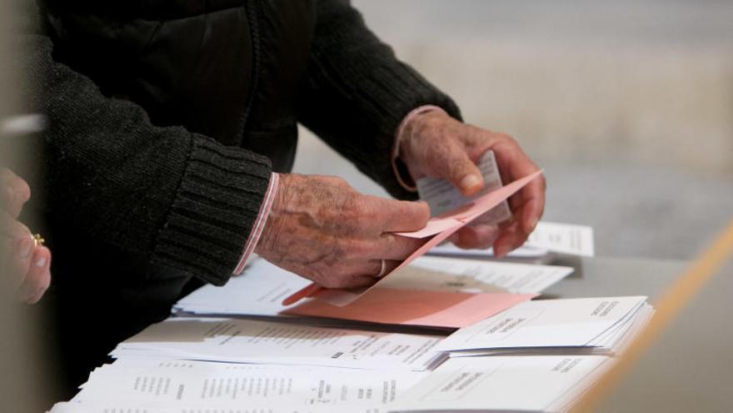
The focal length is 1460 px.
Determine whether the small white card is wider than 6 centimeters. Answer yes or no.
Yes.
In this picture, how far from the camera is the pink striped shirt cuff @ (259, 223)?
112.4 centimeters.
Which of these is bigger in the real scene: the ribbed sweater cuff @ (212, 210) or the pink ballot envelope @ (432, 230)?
The pink ballot envelope.
